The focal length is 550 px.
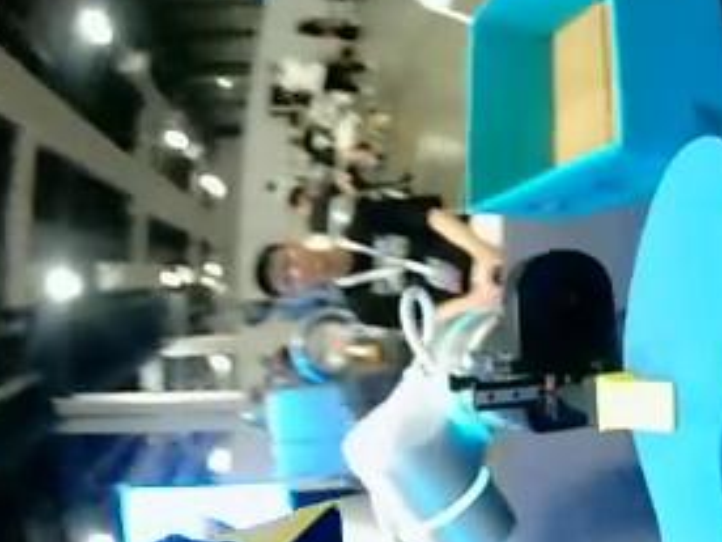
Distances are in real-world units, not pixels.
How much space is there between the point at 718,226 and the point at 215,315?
7390 millimetres

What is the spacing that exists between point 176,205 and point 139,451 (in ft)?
10.525

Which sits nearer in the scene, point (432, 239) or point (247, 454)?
point (432, 239)

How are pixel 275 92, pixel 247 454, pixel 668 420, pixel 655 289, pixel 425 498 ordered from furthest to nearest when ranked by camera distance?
pixel 275 92 > pixel 247 454 > pixel 425 498 > pixel 655 289 > pixel 668 420

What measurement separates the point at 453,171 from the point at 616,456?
3.377 meters

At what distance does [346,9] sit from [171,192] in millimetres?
3354

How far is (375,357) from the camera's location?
305.2 centimetres

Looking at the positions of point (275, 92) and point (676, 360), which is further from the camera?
point (275, 92)

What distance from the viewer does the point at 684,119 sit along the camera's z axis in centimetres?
38.8

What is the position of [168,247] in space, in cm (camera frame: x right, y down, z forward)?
(-269.7, -35.0, 731.2)

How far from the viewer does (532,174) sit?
75.8 centimetres

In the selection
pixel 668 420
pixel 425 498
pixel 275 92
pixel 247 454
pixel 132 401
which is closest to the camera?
pixel 668 420

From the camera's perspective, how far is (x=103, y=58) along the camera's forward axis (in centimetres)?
697.0

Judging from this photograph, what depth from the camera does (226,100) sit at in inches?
293.12

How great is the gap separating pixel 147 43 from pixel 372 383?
6.615 metres

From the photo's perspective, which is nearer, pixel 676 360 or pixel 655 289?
pixel 676 360

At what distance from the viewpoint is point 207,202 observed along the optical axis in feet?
24.461

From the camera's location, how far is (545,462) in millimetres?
798

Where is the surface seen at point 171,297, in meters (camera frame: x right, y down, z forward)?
(-2.615, 0.300, 7.195)

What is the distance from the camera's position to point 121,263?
715.5cm

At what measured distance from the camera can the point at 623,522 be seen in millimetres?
573

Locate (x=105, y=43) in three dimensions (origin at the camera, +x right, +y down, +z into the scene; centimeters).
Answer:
(-392.2, -318.7, 689.8)

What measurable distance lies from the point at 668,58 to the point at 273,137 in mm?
6901
